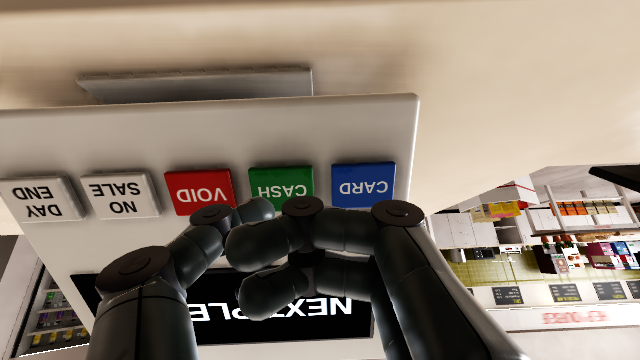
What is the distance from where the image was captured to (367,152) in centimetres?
15.3

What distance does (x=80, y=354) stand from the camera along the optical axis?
9.504 ft

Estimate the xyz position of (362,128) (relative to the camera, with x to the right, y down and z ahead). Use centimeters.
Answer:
(2.8, -3.4, 14.6)

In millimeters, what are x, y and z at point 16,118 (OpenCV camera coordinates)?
(-189, -38, 140)

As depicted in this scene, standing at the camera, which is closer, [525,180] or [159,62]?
[159,62]

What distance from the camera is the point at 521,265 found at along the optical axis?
5455 mm

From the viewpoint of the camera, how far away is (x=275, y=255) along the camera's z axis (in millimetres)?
74

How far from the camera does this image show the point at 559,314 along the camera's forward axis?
4848 mm

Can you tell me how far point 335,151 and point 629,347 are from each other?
9.006m

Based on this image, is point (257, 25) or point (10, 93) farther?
point (10, 93)

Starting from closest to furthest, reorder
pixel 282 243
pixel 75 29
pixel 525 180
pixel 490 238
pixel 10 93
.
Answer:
pixel 282 243, pixel 75 29, pixel 10 93, pixel 525 180, pixel 490 238

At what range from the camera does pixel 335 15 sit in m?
0.122

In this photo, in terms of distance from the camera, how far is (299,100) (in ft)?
0.461

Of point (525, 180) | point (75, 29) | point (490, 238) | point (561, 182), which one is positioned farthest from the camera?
point (490, 238)

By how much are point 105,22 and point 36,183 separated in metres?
0.117

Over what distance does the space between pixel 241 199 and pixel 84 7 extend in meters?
0.131

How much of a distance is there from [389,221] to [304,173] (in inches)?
3.42

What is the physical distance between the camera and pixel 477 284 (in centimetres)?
532.6

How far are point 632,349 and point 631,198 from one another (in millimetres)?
3275

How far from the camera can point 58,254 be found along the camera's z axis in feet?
0.590

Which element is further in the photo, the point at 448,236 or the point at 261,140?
the point at 448,236

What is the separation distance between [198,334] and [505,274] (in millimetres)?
7227

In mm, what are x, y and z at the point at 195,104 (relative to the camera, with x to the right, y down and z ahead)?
(-78, -47, 140)
